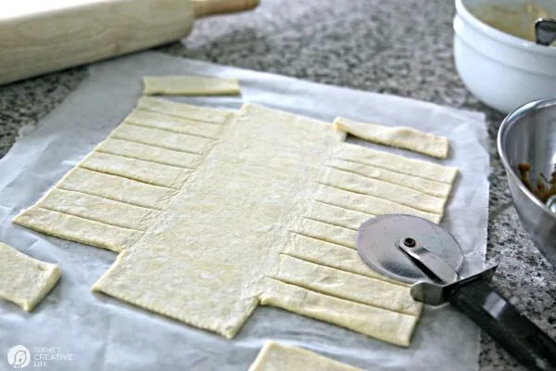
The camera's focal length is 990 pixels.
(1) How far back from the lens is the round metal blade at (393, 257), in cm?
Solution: 58.7
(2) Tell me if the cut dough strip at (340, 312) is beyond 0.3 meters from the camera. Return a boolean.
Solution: true
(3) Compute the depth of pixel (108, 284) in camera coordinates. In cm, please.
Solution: 56.3
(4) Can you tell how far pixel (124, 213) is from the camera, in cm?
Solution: 61.0
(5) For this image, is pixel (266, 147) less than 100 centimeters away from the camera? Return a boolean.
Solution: true
